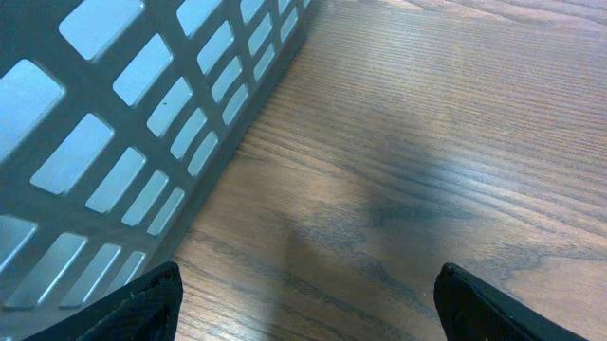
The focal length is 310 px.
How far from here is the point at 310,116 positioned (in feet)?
0.780

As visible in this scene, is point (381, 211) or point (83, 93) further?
point (381, 211)

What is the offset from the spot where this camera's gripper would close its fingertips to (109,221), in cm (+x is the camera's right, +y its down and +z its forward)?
(-8.1, -1.3, 3.2)

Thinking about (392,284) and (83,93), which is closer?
(83,93)

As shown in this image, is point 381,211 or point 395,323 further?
point 381,211

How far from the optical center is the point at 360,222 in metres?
0.199

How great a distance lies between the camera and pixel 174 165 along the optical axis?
15.6 centimetres

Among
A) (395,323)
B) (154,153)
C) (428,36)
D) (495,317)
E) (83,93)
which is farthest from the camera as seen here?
(428,36)

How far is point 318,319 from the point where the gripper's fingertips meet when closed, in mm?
98

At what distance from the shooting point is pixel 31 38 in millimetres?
76

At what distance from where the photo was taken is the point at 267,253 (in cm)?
19.7

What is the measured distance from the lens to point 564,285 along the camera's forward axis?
171 millimetres

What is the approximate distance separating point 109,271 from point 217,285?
6.7cm

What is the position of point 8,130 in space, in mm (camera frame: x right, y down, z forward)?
(-243, -33, 249)

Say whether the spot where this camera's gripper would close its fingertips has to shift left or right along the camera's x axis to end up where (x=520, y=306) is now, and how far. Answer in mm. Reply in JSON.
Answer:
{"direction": "right", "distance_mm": 48}

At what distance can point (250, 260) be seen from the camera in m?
0.196

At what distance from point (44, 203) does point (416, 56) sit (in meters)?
0.255

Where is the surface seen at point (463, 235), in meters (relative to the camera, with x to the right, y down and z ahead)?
(0.097, 0.040, 0.188)

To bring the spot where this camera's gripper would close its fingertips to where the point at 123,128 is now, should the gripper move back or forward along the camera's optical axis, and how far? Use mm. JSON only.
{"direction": "forward", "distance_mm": 19}

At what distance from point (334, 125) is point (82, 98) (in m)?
0.165

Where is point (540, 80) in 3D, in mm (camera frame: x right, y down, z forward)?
(176, -68, 228)

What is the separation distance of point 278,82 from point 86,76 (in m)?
0.174

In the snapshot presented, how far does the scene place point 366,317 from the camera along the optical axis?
0.175 metres

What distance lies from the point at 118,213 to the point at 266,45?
0.131 meters

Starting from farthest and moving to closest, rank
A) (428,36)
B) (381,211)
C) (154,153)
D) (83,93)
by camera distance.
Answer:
(428,36) → (381,211) → (154,153) → (83,93)

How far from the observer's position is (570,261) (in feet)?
0.575
